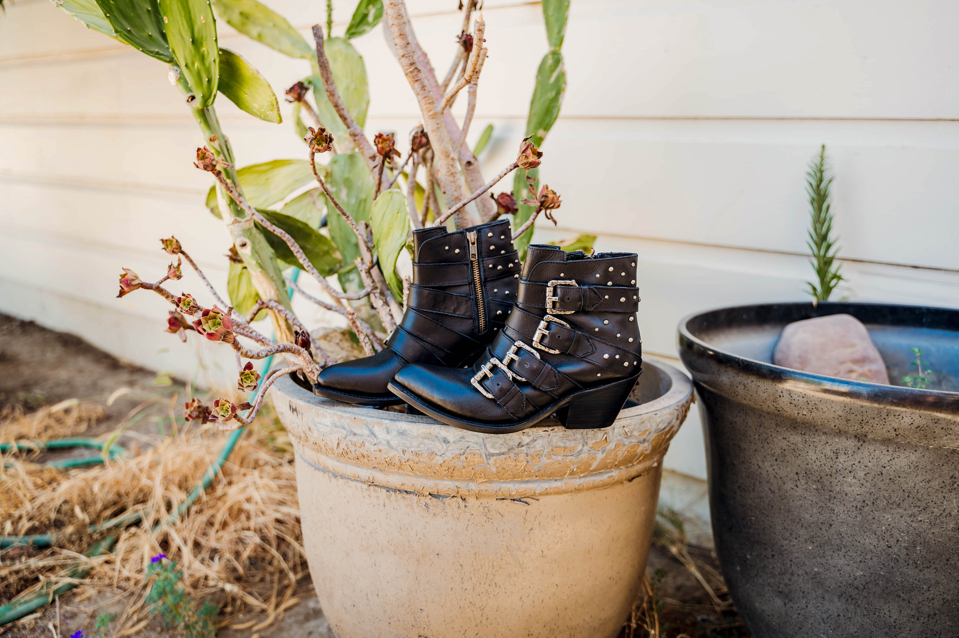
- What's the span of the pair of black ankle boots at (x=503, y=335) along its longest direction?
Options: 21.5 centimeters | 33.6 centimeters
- 33.6 centimeters
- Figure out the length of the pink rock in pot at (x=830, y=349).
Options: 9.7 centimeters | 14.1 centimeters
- 14.1 centimeters
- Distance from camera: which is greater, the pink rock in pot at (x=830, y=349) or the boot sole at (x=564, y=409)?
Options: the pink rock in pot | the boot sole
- the pink rock in pot
